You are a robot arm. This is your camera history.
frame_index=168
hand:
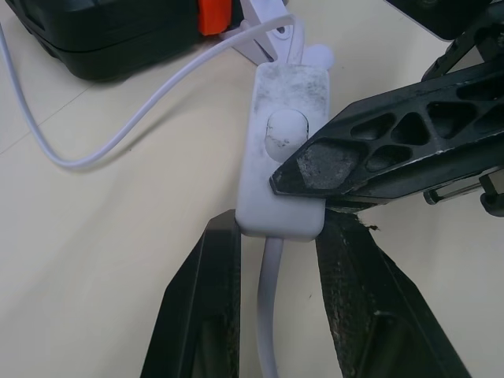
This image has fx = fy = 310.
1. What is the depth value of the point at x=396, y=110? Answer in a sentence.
The point at x=396, y=110 is at a depth of 2.9 inches.
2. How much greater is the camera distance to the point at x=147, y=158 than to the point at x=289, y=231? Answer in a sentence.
Along the viewing axis, the point at x=147, y=158 lies beyond the point at x=289, y=231 by 5.4 inches.
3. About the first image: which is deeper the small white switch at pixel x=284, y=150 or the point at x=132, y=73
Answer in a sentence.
Out of the small white switch at pixel x=284, y=150 and the point at x=132, y=73, the one further from the camera is the point at x=132, y=73.
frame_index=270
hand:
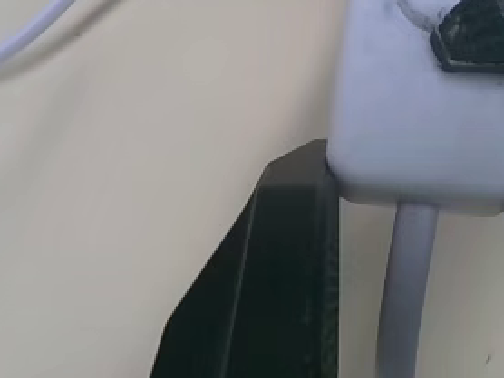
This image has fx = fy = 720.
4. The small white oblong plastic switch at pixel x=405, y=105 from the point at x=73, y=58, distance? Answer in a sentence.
The vector from the small white oblong plastic switch at pixel x=405, y=105 to the point at x=73, y=58 has a length of 6.6 inches.
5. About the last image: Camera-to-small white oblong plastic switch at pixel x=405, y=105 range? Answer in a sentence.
Judging by eye, the small white oblong plastic switch at pixel x=405, y=105 is 3.1 inches from the camera.
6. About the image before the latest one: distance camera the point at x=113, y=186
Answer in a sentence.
The camera is separated from the point at x=113, y=186 by 8.1 inches.
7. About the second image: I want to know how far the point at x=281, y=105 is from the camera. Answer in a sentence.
The distance from the camera to the point at x=281, y=105 is 8.3 inches.
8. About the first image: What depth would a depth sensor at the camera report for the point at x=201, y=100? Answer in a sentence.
Seen from the camera, the point at x=201, y=100 lies at a depth of 9.8 inches.
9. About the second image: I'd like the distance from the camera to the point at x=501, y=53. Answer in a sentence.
The camera is separated from the point at x=501, y=53 by 2.9 inches.
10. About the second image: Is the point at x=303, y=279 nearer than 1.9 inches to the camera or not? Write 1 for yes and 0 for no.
0
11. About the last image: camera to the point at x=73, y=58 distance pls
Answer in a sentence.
In camera coordinates, the point at x=73, y=58 has a depth of 9.0 inches.
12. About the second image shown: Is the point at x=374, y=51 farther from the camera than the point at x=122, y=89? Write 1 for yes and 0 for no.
0
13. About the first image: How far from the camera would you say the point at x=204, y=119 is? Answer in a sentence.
Along the camera's viewing axis, the point at x=204, y=119 is 9.4 inches out.
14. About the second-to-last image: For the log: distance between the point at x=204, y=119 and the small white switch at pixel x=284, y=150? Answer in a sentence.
The point at x=204, y=119 and the small white switch at pixel x=284, y=150 sit about 6.5 inches from each other.
